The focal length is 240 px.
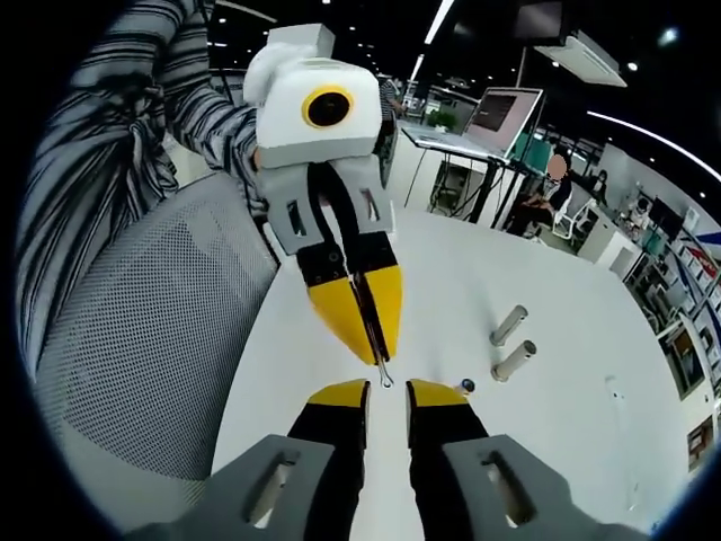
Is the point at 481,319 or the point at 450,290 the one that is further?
the point at 450,290

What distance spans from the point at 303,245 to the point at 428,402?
9.6 centimetres

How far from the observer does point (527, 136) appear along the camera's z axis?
4.056ft

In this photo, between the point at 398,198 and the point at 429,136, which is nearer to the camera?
the point at 429,136

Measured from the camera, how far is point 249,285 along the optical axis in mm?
277

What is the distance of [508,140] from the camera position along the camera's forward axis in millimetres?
473

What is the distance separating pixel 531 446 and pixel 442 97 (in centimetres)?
458.6

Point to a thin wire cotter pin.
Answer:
(382, 367)

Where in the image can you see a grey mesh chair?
(148, 326)

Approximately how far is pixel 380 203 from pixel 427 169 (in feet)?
6.352

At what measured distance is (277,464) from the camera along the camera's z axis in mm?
47

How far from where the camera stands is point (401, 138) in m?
1.707

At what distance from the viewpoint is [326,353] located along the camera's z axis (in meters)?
0.240

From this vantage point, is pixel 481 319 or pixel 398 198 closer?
pixel 481 319

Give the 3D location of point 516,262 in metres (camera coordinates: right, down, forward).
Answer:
(0.312, -0.031, 0.460)

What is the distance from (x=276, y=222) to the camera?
0.121 metres

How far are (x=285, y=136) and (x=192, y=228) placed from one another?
0.175 m

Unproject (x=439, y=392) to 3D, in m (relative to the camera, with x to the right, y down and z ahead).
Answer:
(0.028, 0.050, 0.091)

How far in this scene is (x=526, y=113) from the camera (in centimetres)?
40.3
